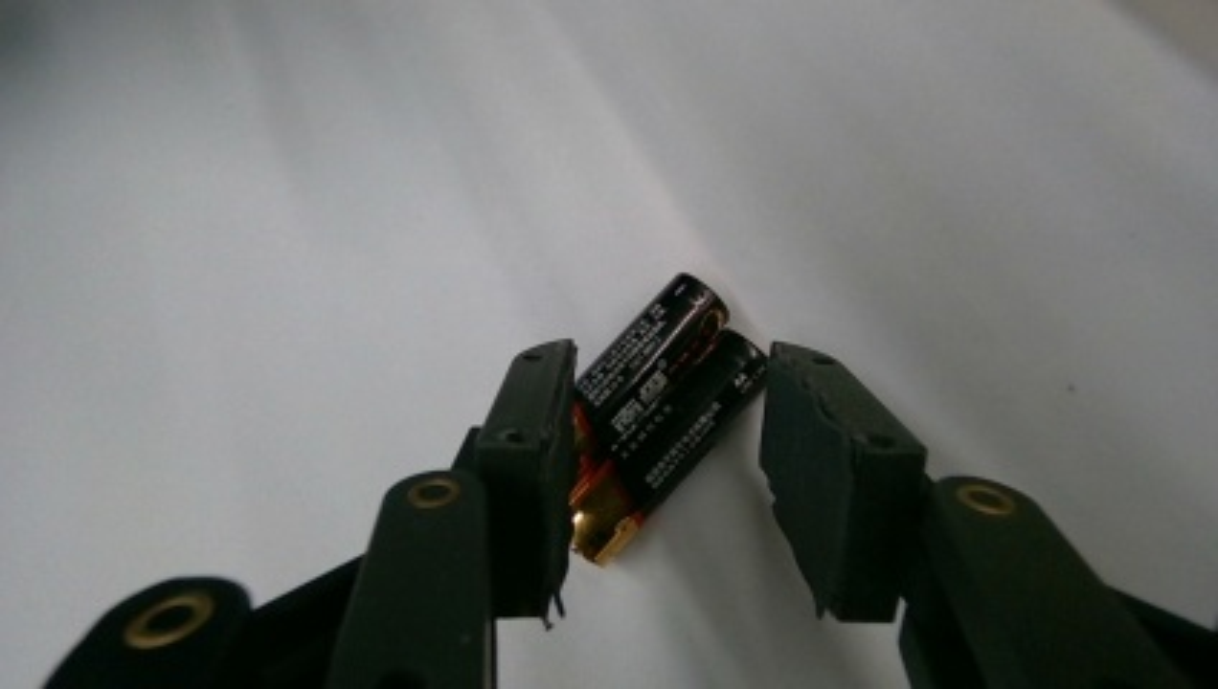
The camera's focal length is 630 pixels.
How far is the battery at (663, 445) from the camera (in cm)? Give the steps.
True span ~ 1.1 cm
Endpoints: (642, 427), (689, 469)
Span in pixels = sqrt((689 - 642)**2 + (469 - 427)**2) = 63 px
Depth = focal length * true span / span in pixels = 630 * 1.1 / 63 = 11.0 cm
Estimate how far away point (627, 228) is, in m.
0.14
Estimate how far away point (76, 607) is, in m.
0.14
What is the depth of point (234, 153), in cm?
17.5
